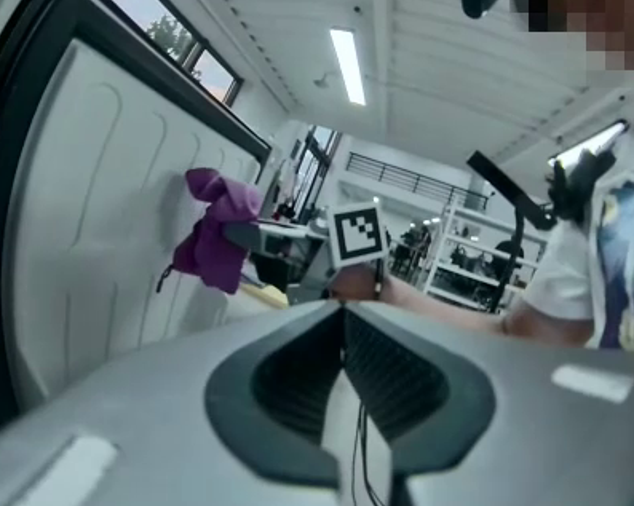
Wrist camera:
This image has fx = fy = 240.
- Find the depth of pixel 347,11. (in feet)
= 4.3
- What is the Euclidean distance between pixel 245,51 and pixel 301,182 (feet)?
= 7.3
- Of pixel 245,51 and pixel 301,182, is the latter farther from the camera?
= Yes
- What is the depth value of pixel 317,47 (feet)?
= 6.4
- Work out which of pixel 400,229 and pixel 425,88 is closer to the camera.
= pixel 425,88
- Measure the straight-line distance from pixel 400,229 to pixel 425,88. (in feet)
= 8.3
